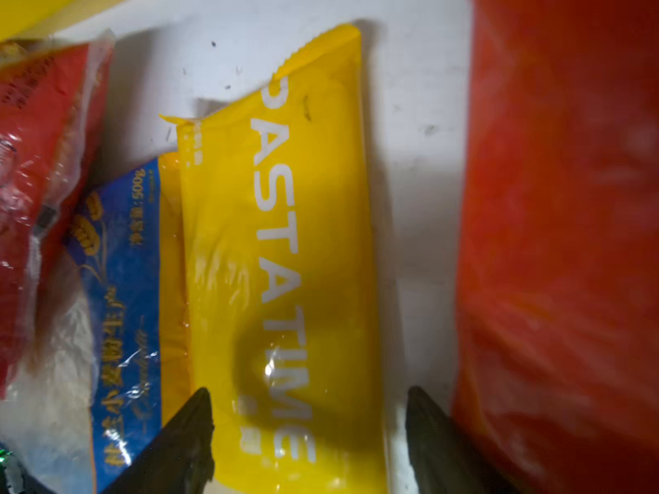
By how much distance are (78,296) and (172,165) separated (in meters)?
0.076

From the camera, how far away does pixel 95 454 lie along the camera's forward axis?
0.120 m

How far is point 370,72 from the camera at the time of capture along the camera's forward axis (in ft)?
0.337

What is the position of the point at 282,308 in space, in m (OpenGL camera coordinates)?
(-0.017, -0.020, -0.097)

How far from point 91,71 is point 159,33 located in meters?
0.045

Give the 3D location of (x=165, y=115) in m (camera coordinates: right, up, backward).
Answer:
(-0.092, 0.069, -0.148)

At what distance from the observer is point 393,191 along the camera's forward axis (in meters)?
0.102

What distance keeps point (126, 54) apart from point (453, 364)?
22.9cm

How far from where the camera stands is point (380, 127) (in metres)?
0.103

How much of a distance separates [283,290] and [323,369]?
0.095 ft

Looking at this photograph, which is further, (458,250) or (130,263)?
(130,263)

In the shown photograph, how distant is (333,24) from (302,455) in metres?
0.151

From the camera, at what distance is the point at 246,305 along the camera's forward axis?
0.333ft

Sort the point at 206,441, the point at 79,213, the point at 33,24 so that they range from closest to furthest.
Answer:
the point at 206,441, the point at 79,213, the point at 33,24

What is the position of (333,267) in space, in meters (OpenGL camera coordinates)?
(0.001, -0.006, -0.092)

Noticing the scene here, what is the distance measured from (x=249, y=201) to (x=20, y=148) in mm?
118

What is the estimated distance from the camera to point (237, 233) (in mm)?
101

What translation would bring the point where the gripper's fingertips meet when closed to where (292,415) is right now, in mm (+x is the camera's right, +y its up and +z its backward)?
(-7, -6, -3)

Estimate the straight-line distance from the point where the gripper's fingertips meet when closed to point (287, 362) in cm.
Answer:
1.5

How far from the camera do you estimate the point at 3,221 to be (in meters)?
0.122

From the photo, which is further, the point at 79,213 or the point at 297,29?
the point at 79,213

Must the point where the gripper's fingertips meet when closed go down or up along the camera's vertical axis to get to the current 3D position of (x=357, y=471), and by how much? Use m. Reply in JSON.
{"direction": "down", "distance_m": 0.022}

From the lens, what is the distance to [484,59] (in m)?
0.088

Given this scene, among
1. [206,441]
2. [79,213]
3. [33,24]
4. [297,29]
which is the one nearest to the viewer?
[206,441]

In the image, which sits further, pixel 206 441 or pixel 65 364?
pixel 65 364

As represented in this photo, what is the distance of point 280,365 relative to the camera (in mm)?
99

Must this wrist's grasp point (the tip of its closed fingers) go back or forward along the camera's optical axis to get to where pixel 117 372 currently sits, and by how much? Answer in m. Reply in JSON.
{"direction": "forward", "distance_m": 0.024}
